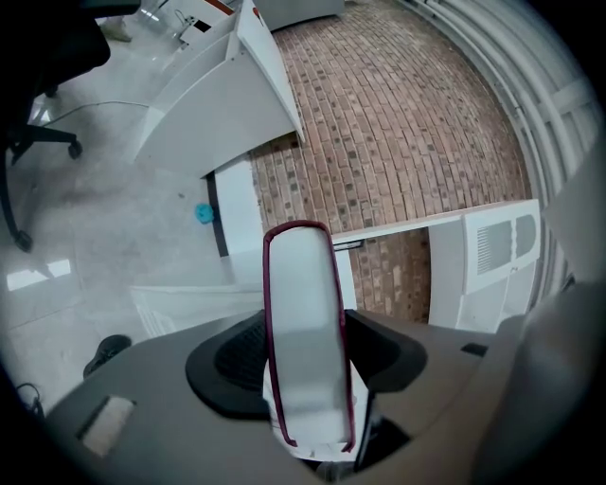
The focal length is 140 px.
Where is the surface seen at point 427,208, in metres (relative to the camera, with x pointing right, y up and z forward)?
(0.659, 0.170, 0.636)

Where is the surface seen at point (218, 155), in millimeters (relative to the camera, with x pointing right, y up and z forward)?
(-483, 466, 655)

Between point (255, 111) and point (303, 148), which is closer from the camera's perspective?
point (255, 111)

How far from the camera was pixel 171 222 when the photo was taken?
2.002 feet

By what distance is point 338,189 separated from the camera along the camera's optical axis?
2.428 feet

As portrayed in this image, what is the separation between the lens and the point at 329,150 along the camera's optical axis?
0.722m

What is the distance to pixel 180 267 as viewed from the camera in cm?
62.4

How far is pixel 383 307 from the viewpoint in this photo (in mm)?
751

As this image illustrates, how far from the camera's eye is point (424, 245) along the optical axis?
2.163 ft

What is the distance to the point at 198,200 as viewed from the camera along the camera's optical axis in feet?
2.587

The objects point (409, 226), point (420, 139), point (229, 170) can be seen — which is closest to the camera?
point (409, 226)

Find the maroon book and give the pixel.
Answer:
(304, 294)

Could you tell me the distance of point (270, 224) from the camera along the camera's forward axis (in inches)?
33.56

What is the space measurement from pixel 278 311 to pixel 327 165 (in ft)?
2.647

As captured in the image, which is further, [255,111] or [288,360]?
[255,111]

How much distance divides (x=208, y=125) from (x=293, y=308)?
73.5 centimetres

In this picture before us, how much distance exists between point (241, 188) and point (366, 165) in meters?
0.750
